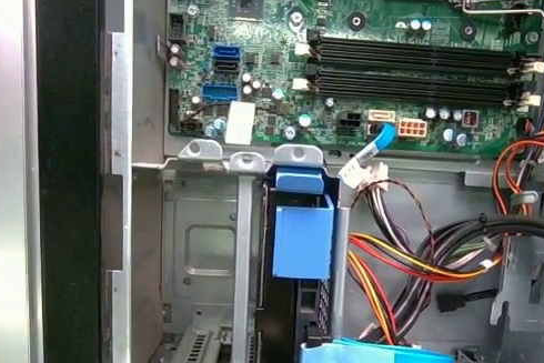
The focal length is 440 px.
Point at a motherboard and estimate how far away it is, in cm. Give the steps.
Position in the image: (339, 49)
Edges: (166, 44), (541, 62)
Span in the image = √((541 - 166)² + (62 - 44)²) = 375 px
Actual span ≈ 23.8 cm
Distance = focal length · actual span / span in the image = 440 · 23.8 / 375 = 27.9 cm
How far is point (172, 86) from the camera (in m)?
0.28
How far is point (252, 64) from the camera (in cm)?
28.4
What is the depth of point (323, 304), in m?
0.17
